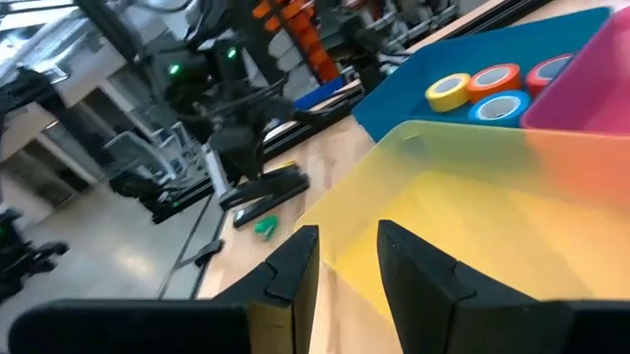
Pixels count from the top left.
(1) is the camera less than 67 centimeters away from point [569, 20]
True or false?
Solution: True.
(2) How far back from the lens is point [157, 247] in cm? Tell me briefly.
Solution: Point [157, 247] sits about 306.2 centimeters away.
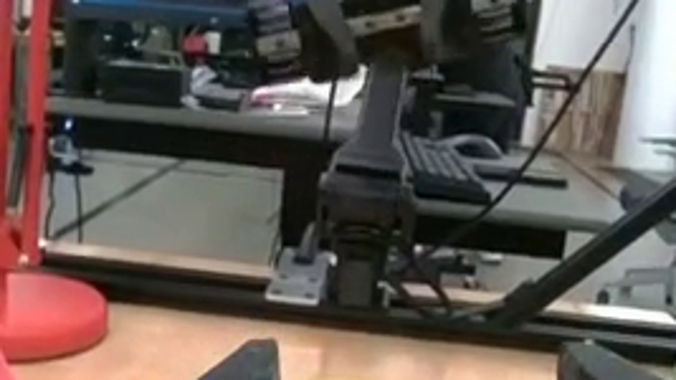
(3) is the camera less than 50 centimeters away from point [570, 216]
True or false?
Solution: False.
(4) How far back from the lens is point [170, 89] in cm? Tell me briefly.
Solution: Point [170, 89] sits about 113.0 centimeters away.
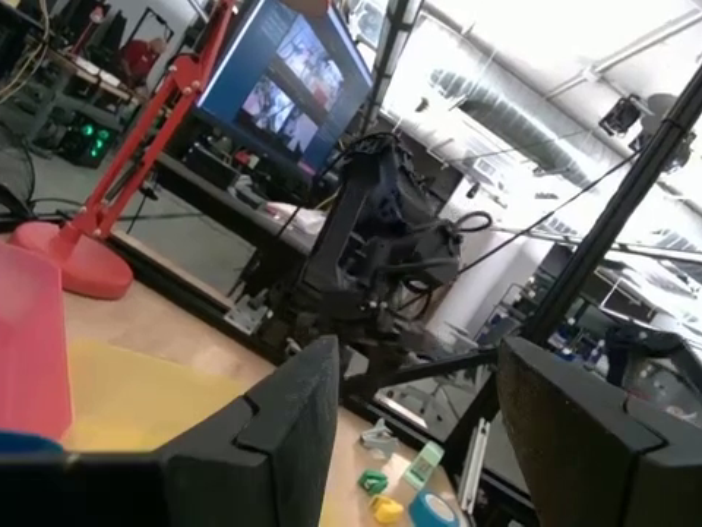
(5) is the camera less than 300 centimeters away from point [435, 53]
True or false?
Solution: False.
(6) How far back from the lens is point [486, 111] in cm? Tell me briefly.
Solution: Point [486, 111] sits about 462.8 centimeters away.
